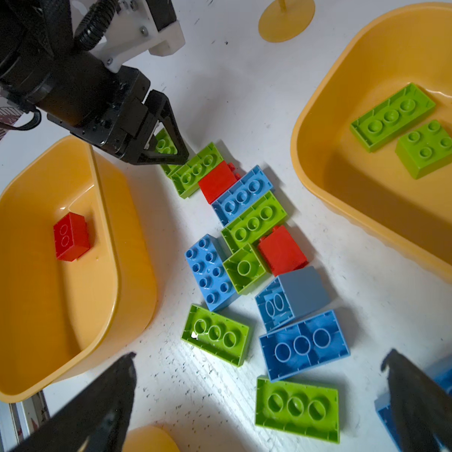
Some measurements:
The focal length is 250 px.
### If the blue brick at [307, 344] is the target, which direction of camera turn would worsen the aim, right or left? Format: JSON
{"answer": "left"}

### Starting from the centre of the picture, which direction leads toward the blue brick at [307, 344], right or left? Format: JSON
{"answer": "right"}

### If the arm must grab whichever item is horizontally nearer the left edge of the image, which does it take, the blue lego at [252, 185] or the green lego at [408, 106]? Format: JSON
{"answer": "the blue lego"}

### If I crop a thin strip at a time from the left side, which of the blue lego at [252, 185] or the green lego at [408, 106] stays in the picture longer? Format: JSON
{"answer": "the green lego"}

